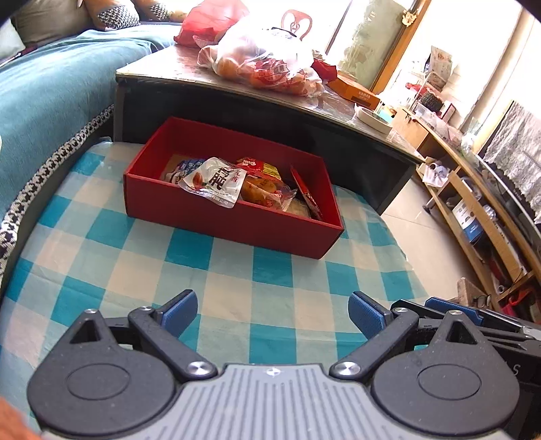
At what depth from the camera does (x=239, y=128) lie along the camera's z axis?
407 mm

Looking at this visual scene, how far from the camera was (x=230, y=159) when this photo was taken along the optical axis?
43.3 cm

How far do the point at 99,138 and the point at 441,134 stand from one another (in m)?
1.74

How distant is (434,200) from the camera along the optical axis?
49.22 inches

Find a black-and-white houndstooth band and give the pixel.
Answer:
(20, 203)

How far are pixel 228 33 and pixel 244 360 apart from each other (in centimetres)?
47.4

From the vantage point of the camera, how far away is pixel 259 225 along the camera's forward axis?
1.021ft

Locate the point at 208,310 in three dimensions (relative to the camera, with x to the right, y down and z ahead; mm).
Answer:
(-70, 82, 259)

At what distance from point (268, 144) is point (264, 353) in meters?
0.33

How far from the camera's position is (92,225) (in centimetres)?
26.2

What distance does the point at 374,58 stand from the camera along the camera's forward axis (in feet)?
7.09

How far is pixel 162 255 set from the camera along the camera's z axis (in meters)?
0.28

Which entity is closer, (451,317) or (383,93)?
(451,317)

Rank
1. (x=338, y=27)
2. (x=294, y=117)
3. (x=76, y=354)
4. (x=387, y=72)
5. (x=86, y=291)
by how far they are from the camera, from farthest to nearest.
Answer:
1. (x=387, y=72)
2. (x=338, y=27)
3. (x=294, y=117)
4. (x=86, y=291)
5. (x=76, y=354)

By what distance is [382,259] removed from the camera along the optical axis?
1.362ft

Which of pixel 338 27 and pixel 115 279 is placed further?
pixel 338 27

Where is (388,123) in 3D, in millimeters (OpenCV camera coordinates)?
(266, -256, 495)

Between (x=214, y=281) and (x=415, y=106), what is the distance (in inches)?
77.88
